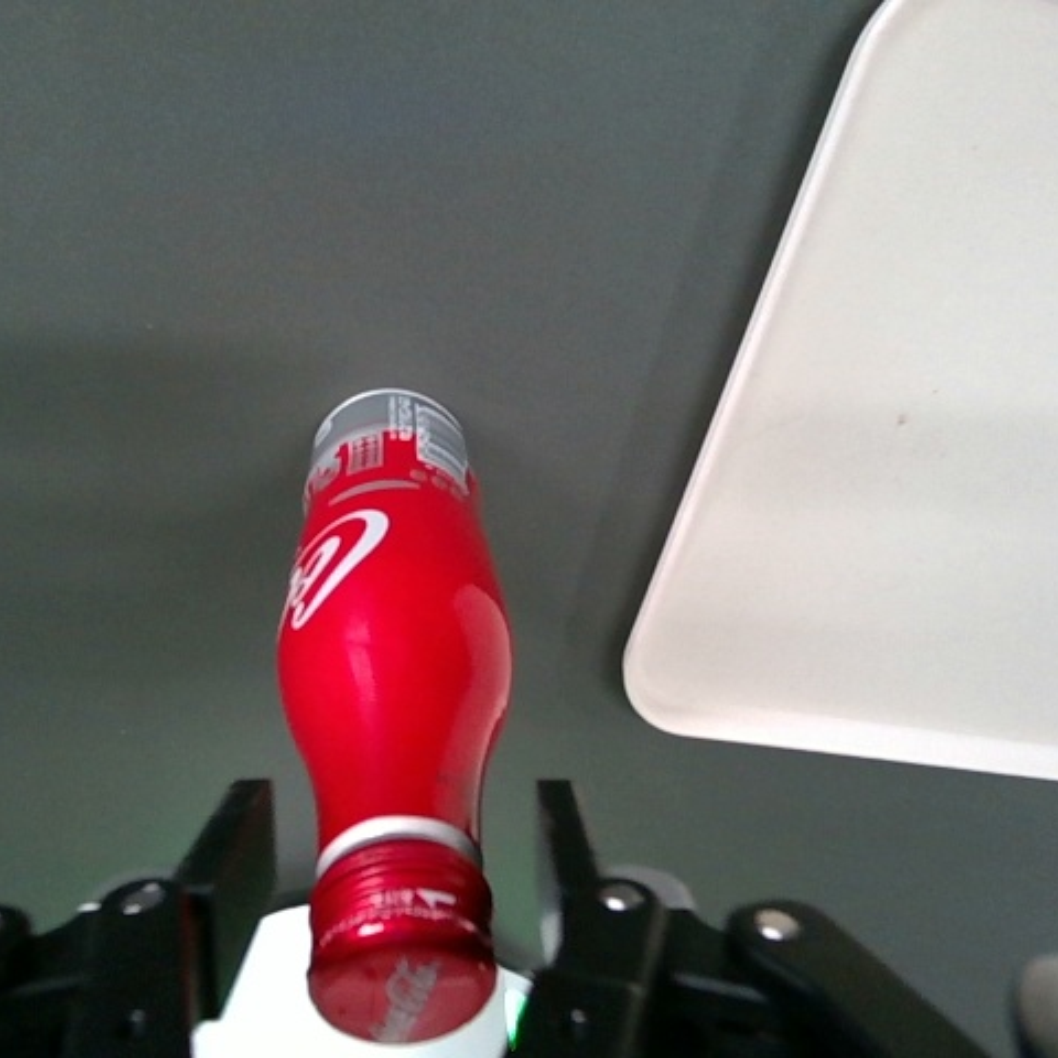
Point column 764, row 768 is zero centimetres above the tabletop.
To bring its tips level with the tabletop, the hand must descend fifteen centimetres.
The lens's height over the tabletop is twenty-six centimetres.
